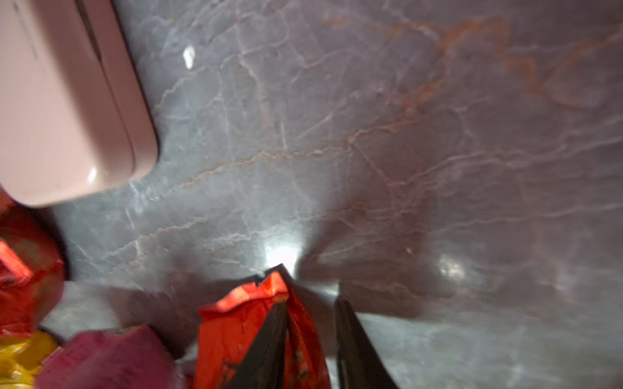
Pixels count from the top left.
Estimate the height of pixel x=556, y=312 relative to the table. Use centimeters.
Pixel x=556, y=312 is 0.0 cm above the table.
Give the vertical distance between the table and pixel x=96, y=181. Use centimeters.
Measured up from the table, pixel x=96, y=181 is at 2.8 cm.
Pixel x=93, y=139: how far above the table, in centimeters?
Pixel x=93, y=139 is 2.8 cm above the table.
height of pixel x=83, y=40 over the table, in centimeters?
Pixel x=83, y=40 is 2.0 cm above the table.
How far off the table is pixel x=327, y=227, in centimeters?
Relative to the table, the height of pixel x=327, y=227 is 0.0 cm.
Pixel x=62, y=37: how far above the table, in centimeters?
Measured up from the table, pixel x=62, y=37 is at 2.6 cm.
